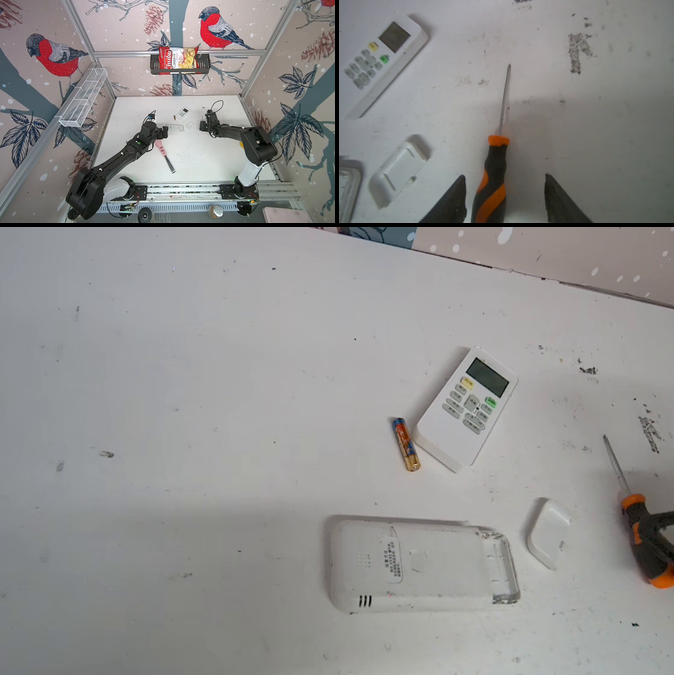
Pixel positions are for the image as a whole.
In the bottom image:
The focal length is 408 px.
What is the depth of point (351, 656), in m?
0.241
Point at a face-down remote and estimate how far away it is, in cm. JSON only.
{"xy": [418, 563], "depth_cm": 26.3}
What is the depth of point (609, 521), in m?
0.364
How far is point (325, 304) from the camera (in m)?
0.368
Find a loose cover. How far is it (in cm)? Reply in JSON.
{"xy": [548, 531], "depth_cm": 33.0}
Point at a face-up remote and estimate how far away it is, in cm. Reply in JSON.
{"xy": [469, 404], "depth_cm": 34.6}
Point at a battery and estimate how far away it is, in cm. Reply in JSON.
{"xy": [406, 444], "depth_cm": 31.6}
